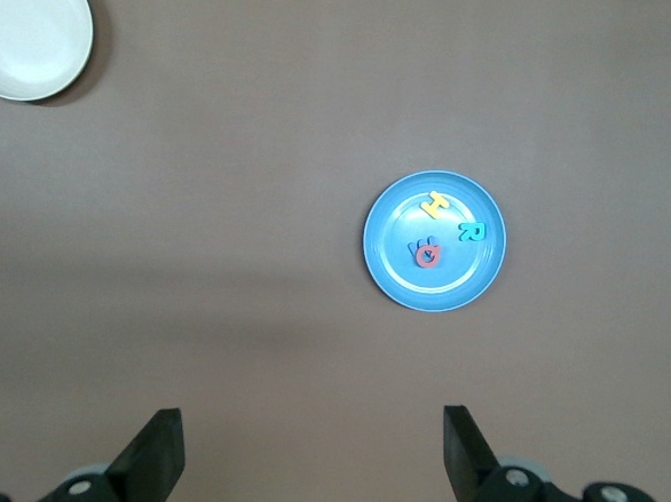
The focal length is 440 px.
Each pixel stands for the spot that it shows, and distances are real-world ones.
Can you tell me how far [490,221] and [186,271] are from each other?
0.44 meters

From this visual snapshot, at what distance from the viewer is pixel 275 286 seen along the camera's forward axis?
649 millimetres

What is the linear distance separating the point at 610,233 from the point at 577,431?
0.982ft

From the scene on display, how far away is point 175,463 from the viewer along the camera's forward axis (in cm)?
14.3

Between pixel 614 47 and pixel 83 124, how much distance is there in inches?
30.00

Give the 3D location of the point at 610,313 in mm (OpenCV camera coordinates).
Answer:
(404, 92, 636)

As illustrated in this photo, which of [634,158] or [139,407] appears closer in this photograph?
[634,158]

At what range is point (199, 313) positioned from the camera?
2.149ft

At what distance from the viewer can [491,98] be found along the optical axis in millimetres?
621

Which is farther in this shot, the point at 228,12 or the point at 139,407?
the point at 139,407

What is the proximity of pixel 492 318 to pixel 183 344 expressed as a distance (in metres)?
0.46

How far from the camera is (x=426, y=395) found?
2.146 feet

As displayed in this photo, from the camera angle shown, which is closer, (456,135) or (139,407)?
(456,135)

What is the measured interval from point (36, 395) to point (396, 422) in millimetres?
545

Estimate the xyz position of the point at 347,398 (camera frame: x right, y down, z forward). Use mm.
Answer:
(18, 220, 658)

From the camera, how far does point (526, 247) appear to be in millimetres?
634

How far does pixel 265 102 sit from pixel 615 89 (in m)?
0.50

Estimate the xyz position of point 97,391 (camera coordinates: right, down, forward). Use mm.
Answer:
(-357, 212, 667)

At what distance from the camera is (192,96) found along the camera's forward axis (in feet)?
2.07

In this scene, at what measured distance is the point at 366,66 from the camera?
0.62 meters

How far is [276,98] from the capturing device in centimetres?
62.9
